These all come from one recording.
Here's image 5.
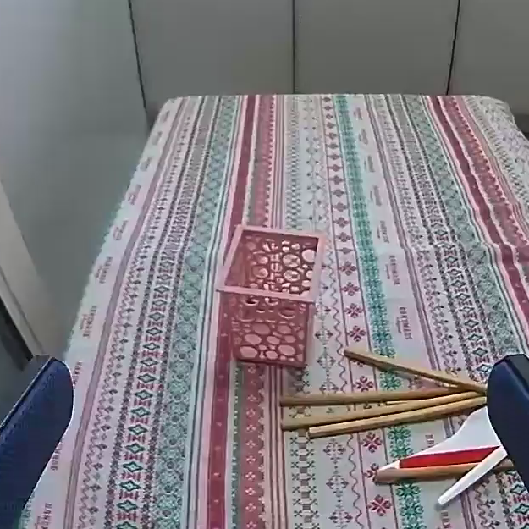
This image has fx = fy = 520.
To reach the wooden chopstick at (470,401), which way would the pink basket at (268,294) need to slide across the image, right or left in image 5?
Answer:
Right.
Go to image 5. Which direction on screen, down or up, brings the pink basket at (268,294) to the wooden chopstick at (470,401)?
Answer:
Down.
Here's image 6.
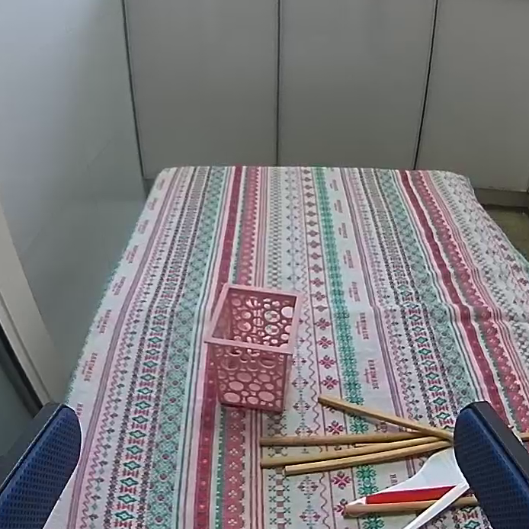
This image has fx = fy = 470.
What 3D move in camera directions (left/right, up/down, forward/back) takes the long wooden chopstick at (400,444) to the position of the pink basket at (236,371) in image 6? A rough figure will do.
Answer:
16 cm left, 8 cm up, 1 cm forward.
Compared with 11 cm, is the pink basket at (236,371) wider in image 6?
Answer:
No.
